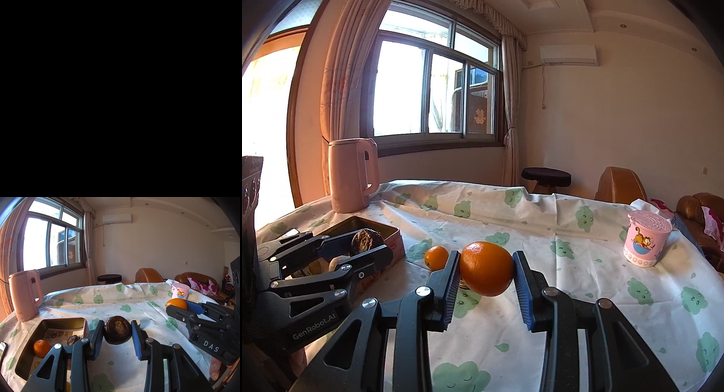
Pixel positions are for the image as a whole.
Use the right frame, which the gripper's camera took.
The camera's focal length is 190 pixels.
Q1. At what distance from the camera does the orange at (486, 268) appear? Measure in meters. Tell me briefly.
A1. About 0.10m from the camera.

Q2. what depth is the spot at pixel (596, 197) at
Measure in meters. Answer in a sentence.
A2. It's roughly 1.83m from the lens.

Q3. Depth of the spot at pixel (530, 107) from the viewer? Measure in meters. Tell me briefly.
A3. About 2.30m.

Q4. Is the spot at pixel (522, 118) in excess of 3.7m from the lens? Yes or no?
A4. No.

